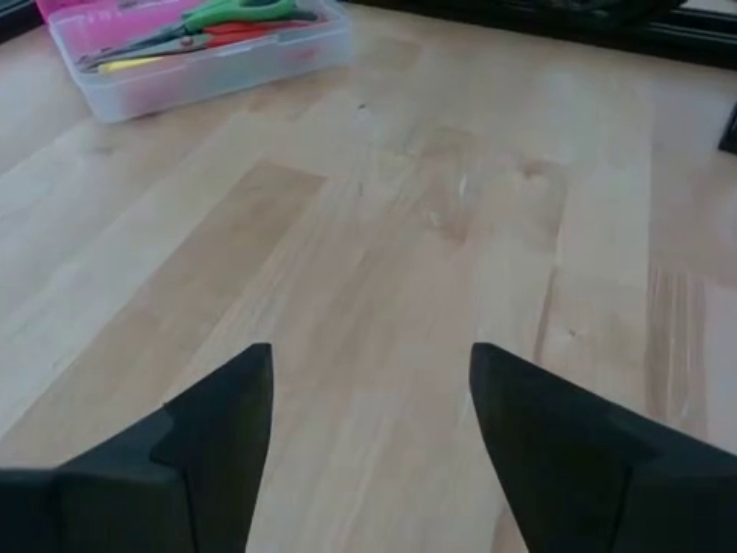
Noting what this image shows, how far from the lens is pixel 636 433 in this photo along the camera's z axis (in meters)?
0.07

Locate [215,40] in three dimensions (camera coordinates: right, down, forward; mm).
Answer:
(-124, -191, 393)

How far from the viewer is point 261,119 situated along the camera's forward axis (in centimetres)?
35.3

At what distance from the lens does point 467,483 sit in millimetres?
188

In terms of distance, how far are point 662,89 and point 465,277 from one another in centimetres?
28.2

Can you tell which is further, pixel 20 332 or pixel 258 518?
pixel 20 332

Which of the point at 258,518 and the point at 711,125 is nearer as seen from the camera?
the point at 258,518

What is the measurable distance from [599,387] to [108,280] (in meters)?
0.24

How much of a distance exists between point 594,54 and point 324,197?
1.021ft

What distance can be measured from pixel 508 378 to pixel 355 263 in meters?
0.18

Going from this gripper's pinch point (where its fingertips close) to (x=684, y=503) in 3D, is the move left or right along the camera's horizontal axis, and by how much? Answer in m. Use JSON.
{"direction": "right", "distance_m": 0.031}

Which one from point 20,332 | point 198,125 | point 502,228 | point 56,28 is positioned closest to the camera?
point 20,332

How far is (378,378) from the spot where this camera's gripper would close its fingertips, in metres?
0.11

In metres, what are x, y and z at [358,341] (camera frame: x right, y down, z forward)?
(-0.005, 0.030, 0.229)

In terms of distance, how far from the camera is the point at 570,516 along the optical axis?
0.07m

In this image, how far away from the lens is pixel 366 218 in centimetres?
28.7

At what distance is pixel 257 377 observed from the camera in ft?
0.29

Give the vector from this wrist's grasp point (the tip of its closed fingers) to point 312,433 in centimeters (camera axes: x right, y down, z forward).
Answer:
(-2.4, 4.3, 8.7)

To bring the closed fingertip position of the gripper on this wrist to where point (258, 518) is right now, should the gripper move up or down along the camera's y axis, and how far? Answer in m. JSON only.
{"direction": "down", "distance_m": 0.066}

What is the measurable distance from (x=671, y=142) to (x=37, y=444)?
0.42 metres

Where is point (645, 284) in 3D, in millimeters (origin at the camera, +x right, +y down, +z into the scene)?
(141, 4, 265)

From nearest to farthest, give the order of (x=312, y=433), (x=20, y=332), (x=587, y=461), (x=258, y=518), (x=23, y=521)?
(x=23, y=521) < (x=587, y=461) < (x=258, y=518) < (x=312, y=433) < (x=20, y=332)

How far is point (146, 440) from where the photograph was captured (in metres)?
0.06

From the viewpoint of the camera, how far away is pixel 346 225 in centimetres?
28.3

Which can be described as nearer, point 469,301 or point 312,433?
point 312,433

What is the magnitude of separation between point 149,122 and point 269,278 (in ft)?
0.59

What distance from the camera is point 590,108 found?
388mm
